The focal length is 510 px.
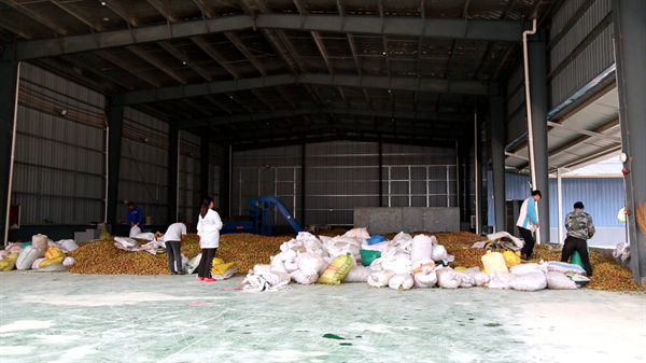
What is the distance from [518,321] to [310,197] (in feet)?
102

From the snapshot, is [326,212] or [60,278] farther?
[326,212]

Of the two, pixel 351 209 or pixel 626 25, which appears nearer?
pixel 626 25

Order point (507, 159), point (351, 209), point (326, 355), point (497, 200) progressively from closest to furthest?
1. point (326, 355)
2. point (497, 200)
3. point (507, 159)
4. point (351, 209)

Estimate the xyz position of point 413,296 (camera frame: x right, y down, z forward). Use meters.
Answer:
(1.37, 1.74, 7.77)

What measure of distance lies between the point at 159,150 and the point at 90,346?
2540 cm

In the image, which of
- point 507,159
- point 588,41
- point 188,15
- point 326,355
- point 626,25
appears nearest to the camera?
point 326,355

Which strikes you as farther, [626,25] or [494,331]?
[626,25]

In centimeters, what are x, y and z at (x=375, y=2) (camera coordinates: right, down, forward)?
(157, -536, 1542)

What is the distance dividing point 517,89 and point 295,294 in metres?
14.2

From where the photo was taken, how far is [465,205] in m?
32.3

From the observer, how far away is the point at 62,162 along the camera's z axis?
20859mm

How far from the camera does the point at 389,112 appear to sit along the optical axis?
92.8 feet

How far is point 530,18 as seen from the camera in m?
15.2

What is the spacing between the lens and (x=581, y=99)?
13.8m

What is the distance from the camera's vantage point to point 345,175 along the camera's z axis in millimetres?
36500

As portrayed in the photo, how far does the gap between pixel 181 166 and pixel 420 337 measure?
91.1 feet

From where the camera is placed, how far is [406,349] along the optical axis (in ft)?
14.6

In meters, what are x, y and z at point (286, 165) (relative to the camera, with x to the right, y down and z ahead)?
(-2.64, -1.18, 37.66)

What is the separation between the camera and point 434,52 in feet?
62.0

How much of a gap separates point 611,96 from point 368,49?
8681mm

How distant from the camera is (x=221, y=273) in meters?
10.0

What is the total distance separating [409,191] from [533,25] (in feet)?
69.1
